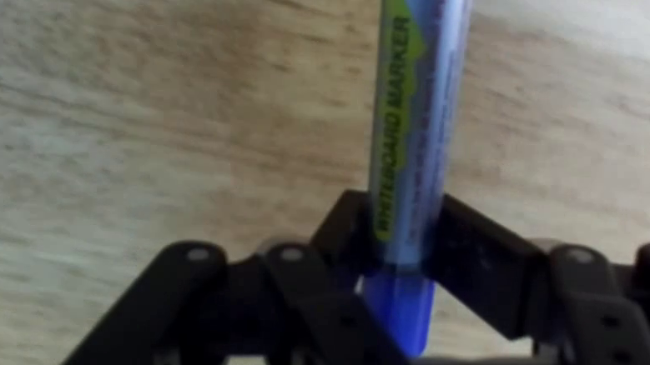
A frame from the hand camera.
Query: Where along the depth axis is the cap at x=401, y=314, counting from the camera? Give it in cm. Reply in plain English.
Result: Roughly 10.0 centimetres.
Query: Depth of the spot at x=566, y=61 from the viewer? Give it in cm. Reply in plain English.
Result: It's about 18.9 centimetres away.
Query: farther from camera: the spot at x=559, y=9 or the spot at x=449, y=302? Reply in plain English.
Result: The spot at x=559, y=9 is further away.
Query: How far does the blue marker at x=421, y=85 lie from the point of view of this shot? Give it in cm. Reply in plain English.
Result: Its depth is about 12.8 centimetres.
Query: Of the spot at x=45, y=63 and the spot at x=509, y=319, which lies nearer to the camera? Reply in plain English.
Result: It's the spot at x=509, y=319.
Query: Tell me how far into the scene the spot at x=254, y=191 sits, measured from the camera. Give it in cm. Reply in plain English.
Result: It's roughly 19.3 centimetres from the lens.
Query: Give me the range from the camera to the spot at x=464, y=174. Give it in cm. Reply in plain English.
Result: 20.0 centimetres.
